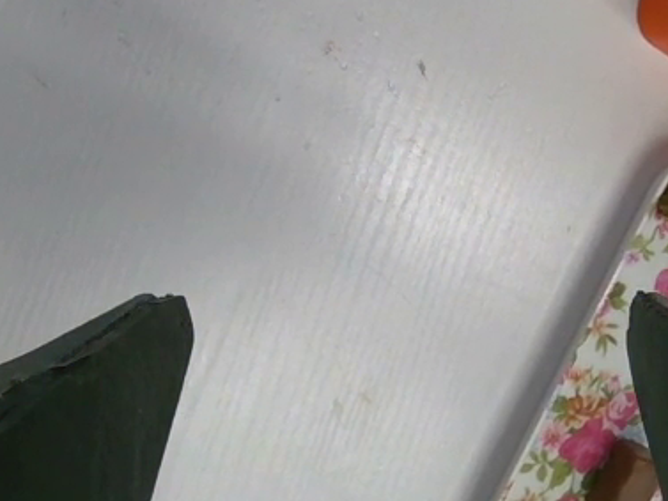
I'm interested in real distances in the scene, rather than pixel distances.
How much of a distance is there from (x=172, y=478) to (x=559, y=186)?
18.7 centimetres

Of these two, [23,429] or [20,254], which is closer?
[23,429]

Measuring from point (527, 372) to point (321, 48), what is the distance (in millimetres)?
156

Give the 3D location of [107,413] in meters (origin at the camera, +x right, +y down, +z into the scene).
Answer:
(-0.033, 0.024, 0.118)

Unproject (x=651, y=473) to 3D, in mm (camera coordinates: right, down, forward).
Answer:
(134, 95, 317)

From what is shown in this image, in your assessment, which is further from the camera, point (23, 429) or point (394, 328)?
point (394, 328)

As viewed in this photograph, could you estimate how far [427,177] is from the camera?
289 mm

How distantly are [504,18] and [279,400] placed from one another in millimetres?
168

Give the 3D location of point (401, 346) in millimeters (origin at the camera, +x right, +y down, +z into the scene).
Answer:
(27, 37, 305)

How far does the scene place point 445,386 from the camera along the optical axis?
0.31m

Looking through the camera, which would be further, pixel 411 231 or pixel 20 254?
pixel 411 231

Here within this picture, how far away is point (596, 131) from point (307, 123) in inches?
4.52

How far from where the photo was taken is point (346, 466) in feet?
1.03

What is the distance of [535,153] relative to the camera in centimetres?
29.3

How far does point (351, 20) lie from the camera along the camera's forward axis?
27.0 cm

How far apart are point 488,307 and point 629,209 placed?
7.1cm

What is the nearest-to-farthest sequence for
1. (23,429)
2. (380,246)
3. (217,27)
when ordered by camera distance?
1. (23,429)
2. (217,27)
3. (380,246)

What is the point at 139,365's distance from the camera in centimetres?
12.9

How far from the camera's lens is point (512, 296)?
30.7cm

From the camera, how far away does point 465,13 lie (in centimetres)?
27.5

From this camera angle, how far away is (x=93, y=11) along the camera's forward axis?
10.11 inches

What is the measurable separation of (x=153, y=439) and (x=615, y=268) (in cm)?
22.0

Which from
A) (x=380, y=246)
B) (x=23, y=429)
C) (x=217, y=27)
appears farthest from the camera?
(x=380, y=246)
